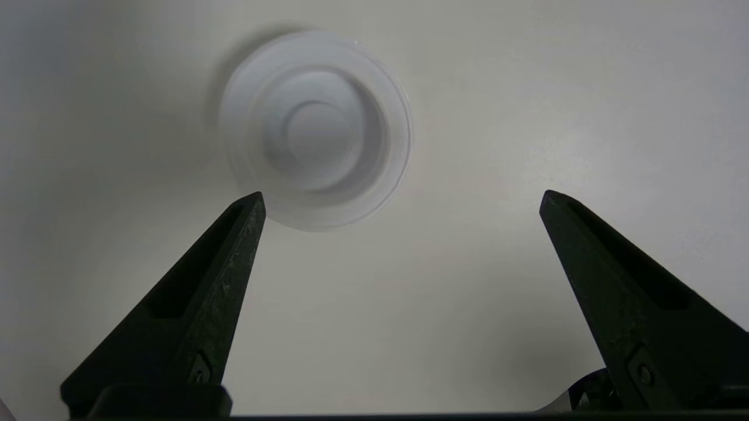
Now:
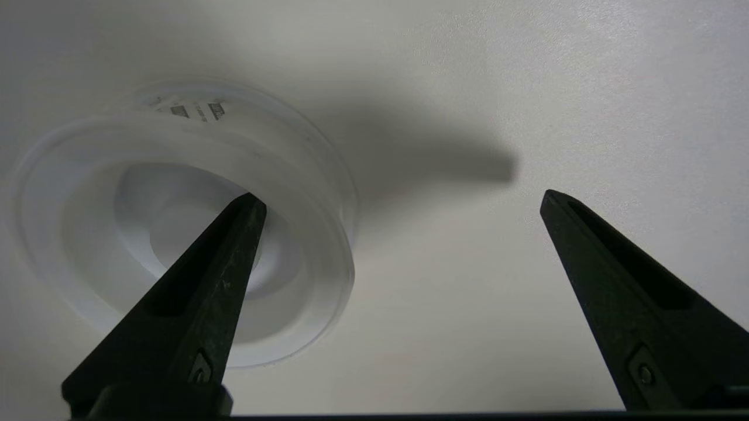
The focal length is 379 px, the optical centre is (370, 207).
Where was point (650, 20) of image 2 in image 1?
[573, 38]
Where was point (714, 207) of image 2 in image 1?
[629, 156]
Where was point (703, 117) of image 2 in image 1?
[610, 95]
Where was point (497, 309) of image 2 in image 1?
[498, 234]
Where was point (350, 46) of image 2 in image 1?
[419, 39]
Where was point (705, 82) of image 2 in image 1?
[607, 73]
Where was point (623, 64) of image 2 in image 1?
[563, 59]
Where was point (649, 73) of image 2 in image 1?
[577, 66]
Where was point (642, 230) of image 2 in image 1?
[589, 171]
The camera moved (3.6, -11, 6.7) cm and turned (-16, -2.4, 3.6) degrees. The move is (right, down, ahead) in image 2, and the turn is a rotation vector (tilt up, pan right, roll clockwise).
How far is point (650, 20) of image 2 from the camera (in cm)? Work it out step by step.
In image 1: (573, 38)
Lens distortion: small
Corrected for the turn = (573, 38) rotated by (16, 2.4, -3.6) degrees = (621, -136)
Shift in y = -136 - 20 = -156 px
Pixels from centre = -136 - 207 = -343 px
Depth = (focal length · move down - pixels from centre · move ahead) / shift = (379 · (-11) - (-343) · 6.7) / (-156) = (-4169 - (-2298.1)) / (-156) = -1870.9 / (-156) = 12.0 cm
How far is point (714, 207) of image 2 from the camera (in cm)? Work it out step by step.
In image 1: (629, 156)
Lens distortion: small
Corrected for the turn = (629, 156) rotated by (16, 2.4, -3.6) degrees = (670, 18)
Shift in y = 18 - 207 = -189 px
Pixels from centre = 18 - 207 = -189 px
Depth = (focal length · move down - pixels from centre · move ahead) / shift = (379 · (-11) - (-189) · 6.7) / (-189) = (-4169 - (-1266.3)) / (-189) = -2902.7 / (-189) = 15.4 cm
